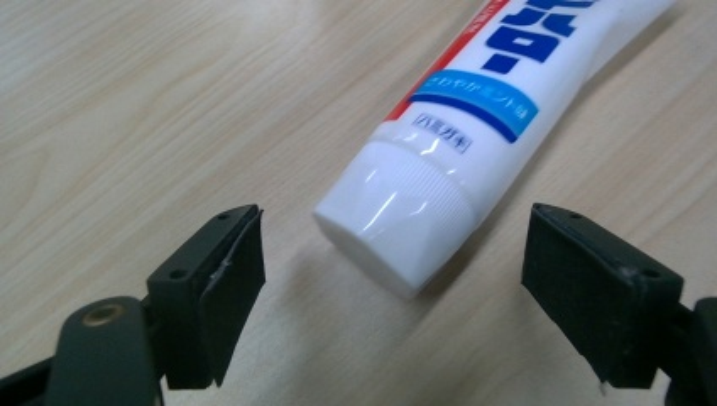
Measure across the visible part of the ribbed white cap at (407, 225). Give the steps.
Physical size ≈ 3.5 cm
Edges: (345, 172), (448, 260)
Apparent size = √((448 - 345)² + (260 - 172)²) = 135 px
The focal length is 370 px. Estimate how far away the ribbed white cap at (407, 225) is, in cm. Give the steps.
Distance from the camera = focal length × physical size / apparent size = 370 × 3.5 / 135 = 9.6 cm
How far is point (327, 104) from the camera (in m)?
0.146
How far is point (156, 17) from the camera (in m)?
0.165
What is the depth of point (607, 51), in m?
0.117
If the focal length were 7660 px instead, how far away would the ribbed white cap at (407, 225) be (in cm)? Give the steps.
Distance from the camera = focal length × physical size / apparent size = 7660 × 3.5 / 135 = 198.6 cm
